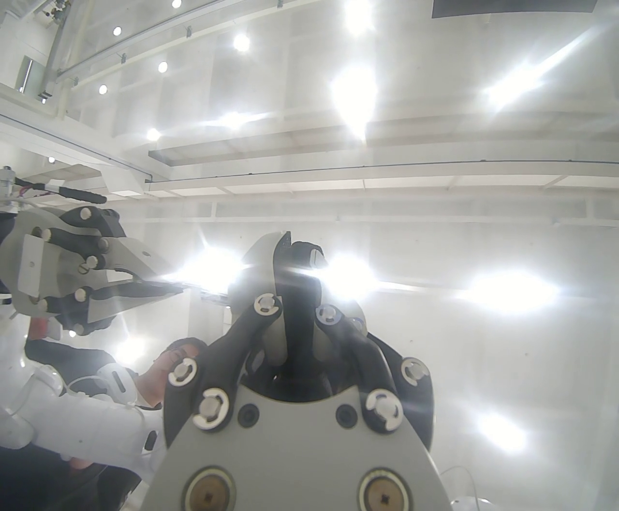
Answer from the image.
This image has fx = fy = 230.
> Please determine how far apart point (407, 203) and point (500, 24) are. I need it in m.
3.05 metres
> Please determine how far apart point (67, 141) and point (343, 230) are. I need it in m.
6.43 metres
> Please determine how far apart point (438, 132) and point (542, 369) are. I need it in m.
3.98 metres
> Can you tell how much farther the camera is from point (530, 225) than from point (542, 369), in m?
0.84 metres
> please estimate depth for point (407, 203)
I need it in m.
4.77 metres
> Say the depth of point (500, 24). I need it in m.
2.91 metres
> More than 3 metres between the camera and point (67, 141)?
yes
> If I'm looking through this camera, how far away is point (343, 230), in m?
5.39 metres
